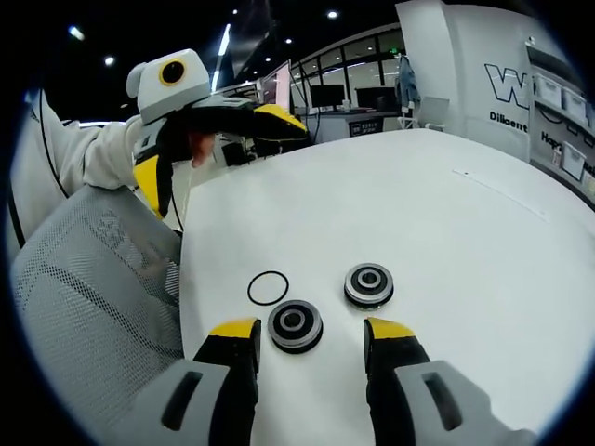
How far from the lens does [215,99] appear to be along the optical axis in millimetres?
151

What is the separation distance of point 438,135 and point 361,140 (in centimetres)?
44.1

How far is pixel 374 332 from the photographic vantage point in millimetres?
81

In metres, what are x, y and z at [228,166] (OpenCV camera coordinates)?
(-1.517, -1.212, 3.514)

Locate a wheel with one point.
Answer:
[296,327]

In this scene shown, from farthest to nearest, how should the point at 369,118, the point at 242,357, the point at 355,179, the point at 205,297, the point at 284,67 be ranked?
1. the point at 369,118
2. the point at 284,67
3. the point at 355,179
4. the point at 205,297
5. the point at 242,357

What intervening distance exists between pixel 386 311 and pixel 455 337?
0.225 ft

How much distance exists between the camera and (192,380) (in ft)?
0.151

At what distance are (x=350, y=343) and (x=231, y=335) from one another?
3.66 inches

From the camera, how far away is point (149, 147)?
0.103 meters

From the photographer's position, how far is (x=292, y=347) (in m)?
0.124

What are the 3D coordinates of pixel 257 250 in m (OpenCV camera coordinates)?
(-0.060, 0.027, 0.242)

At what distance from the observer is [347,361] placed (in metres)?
0.119

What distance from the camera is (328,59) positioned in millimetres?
3205

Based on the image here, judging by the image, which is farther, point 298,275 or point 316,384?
point 298,275

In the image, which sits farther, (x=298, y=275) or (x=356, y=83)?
(x=356, y=83)

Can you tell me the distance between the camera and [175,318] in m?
0.245

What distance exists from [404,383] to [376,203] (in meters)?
0.271
